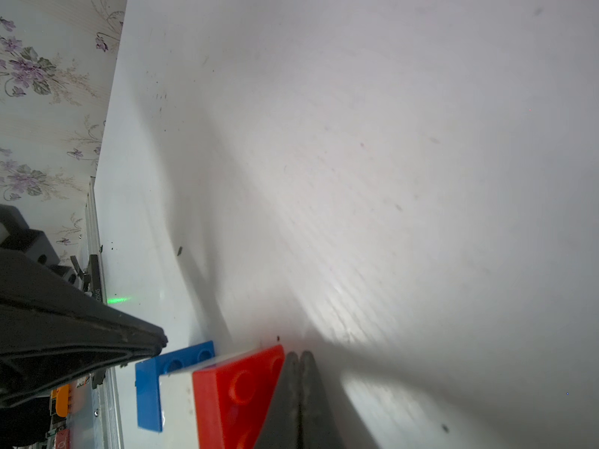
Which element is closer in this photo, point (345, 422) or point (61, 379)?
point (345, 422)

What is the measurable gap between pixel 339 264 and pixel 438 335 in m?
0.034

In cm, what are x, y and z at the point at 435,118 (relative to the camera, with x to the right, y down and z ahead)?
(3.6, -2.7, 6.8)

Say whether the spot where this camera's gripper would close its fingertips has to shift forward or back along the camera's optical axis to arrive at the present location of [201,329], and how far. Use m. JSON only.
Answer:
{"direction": "forward", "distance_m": 0.059}

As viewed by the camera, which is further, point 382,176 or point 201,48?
point 201,48

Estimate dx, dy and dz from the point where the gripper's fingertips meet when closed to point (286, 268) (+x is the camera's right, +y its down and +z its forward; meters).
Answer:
(-0.004, -0.033, 0.009)

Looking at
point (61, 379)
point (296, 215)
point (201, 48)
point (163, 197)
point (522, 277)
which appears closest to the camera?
point (522, 277)

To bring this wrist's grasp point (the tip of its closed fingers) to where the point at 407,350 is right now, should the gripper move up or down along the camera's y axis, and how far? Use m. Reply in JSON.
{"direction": "up", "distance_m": 0.017}

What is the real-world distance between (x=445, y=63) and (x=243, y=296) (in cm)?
11.3

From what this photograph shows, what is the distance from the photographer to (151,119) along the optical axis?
0.247m

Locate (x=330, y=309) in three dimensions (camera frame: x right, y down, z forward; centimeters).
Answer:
(1.1, 2.8, 9.0)

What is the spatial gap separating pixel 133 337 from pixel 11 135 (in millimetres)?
589

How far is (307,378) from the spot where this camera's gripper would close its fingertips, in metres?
0.018

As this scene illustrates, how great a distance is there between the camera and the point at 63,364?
124 mm

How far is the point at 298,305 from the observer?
99mm

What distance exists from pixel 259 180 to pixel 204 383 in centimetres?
7.8

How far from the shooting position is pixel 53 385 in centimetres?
12.5

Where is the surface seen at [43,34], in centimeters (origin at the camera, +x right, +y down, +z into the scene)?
(-42.4, -29.3, 40.6)

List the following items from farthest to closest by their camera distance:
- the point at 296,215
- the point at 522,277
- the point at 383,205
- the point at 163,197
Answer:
the point at 163,197
the point at 296,215
the point at 383,205
the point at 522,277

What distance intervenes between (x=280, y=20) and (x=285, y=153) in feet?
0.193

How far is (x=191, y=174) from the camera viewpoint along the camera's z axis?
0.567 ft

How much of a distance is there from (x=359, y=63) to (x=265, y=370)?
102mm

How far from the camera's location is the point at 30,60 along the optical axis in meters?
0.413

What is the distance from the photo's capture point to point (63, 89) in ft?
1.490

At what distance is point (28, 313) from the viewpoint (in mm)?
107

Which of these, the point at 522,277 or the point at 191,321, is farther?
the point at 191,321

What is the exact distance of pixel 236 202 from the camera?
13.1 centimetres
